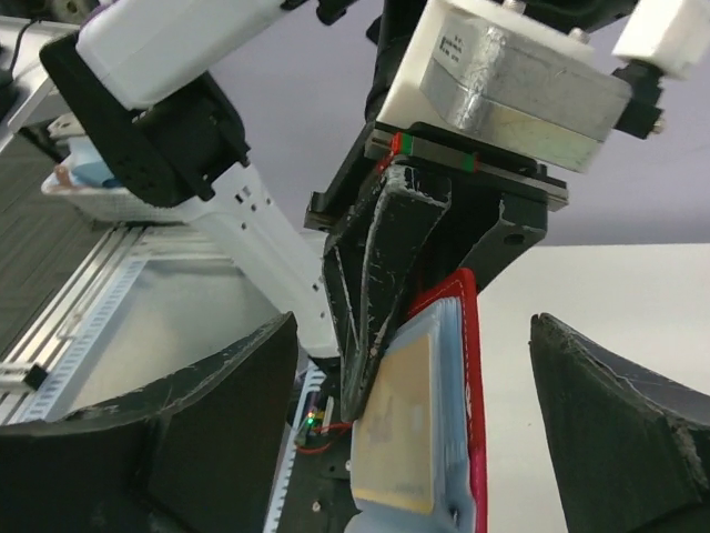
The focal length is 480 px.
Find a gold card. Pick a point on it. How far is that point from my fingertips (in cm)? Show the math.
Where the fingertips would meet: at (412, 322), depth ≈ 15.0 cm
Gold card: at (392, 465), depth ≈ 17.0 cm
Forward = object depth - fingertip depth = 17.0 - 15.0 = 2.0 cm
Right of the fingertips ≈ -0.8 cm
Down from the fingertips ≈ 5.3 cm
Distance = √(forward² + right² + down²) = √(2.0² + (-0.8)² + 5.3²) = 5.7 cm
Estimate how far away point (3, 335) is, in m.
1.791
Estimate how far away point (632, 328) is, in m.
0.628
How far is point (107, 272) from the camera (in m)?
0.803
